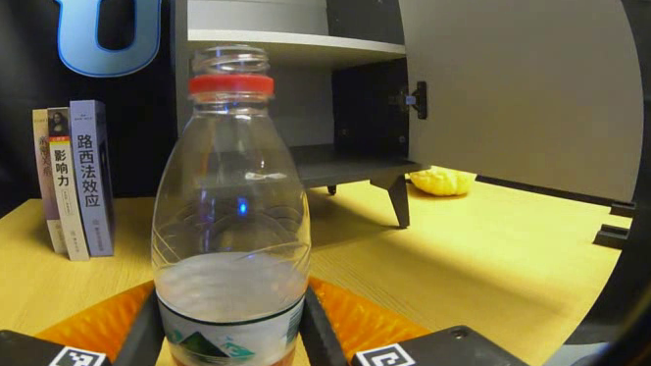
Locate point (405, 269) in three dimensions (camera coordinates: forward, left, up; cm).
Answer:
(43.2, -12.1, -14.1)

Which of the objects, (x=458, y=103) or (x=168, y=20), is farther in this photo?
(x=168, y=20)

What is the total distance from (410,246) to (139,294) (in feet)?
1.468

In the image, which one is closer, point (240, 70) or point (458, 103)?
point (240, 70)

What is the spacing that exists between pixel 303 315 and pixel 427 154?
1.271ft

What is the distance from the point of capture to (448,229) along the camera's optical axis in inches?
22.08

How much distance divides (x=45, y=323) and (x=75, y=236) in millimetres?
176

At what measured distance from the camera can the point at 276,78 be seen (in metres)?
0.617

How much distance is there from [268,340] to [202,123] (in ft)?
0.320

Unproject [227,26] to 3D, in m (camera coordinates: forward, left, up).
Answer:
(0.548, 0.186, 0.367)

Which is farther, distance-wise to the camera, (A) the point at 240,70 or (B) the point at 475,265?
(B) the point at 475,265

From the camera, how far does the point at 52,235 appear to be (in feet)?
1.119

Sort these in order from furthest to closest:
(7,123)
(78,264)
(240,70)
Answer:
(7,123)
(78,264)
(240,70)

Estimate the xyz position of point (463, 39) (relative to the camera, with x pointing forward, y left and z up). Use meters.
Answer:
(0.354, -0.200, 0.197)

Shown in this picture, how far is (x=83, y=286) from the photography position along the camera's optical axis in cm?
30.4

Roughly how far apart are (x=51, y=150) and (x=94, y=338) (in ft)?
1.160

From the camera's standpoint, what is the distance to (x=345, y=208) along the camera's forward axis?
67.6cm

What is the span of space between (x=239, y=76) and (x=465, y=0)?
1.292ft

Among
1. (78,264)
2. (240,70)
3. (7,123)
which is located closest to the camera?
(240,70)

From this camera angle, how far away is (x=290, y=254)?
11.1 cm

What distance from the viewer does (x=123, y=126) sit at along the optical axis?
624mm

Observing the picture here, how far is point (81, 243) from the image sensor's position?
35.3 cm

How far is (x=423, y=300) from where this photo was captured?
35.5 centimetres
